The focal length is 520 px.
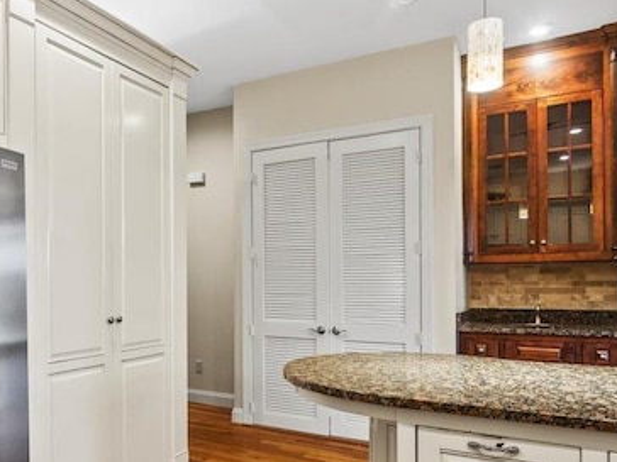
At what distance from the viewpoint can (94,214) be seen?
96.2 inches

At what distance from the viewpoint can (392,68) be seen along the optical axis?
165 inches

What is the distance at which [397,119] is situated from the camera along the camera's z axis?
13.5ft

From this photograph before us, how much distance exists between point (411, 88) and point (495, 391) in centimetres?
291

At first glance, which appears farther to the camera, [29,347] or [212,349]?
[212,349]

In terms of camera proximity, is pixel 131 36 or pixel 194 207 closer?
pixel 131 36

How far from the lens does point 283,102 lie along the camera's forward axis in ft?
14.8

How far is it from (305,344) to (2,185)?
9.41 ft

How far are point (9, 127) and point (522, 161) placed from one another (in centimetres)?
359

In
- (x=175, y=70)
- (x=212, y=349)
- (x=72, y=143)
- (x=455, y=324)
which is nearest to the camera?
(x=72, y=143)

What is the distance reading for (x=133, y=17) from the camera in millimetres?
3386

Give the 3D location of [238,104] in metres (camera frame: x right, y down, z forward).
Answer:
(-0.65, -1.12, 4.68)

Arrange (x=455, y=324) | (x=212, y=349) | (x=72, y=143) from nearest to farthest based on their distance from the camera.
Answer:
1. (x=72, y=143)
2. (x=455, y=324)
3. (x=212, y=349)

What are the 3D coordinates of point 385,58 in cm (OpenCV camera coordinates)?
(54, -129, 421)

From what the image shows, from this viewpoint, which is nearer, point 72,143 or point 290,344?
point 72,143

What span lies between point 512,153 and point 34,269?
11.6 feet

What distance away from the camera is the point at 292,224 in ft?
14.4

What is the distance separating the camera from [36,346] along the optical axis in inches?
79.8

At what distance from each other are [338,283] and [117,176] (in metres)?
2.11

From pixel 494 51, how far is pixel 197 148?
3.61 m

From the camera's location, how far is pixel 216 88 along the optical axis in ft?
15.6

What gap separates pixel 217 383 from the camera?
504 cm

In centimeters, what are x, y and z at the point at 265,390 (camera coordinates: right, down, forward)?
(-38, 137, 432)
